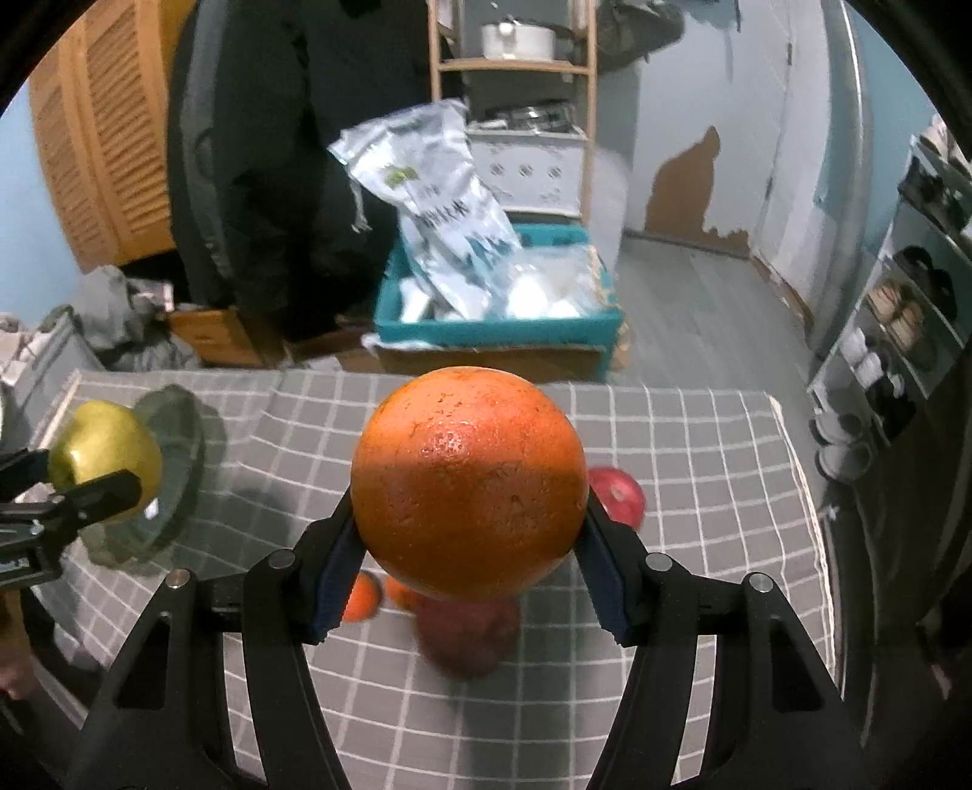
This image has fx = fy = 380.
**What's the z-distance of the red apple seen at column 619, row 492 from the camera? Answer in cm.**
25.6 centimetres

**the round orange fruit seen at column 471, row 470, width
Answer in cm.**
6.2 centimetres

